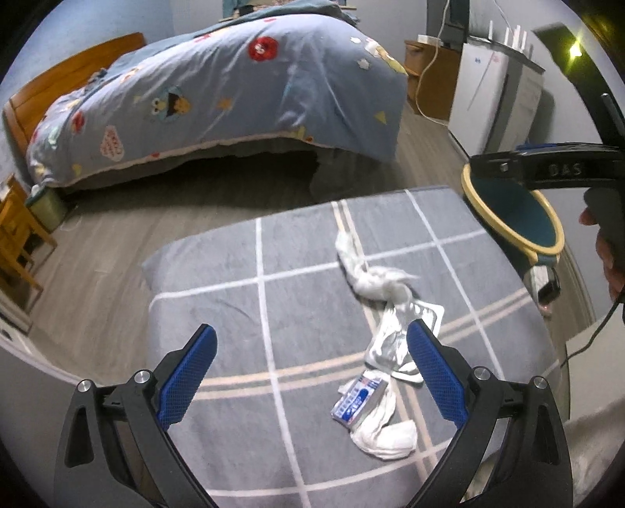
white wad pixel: (385, 434)
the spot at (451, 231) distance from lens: 31.9 centimeters
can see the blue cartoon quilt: yes
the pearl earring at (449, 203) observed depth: not found
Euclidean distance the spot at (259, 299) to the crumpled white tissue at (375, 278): 13.4 centimeters
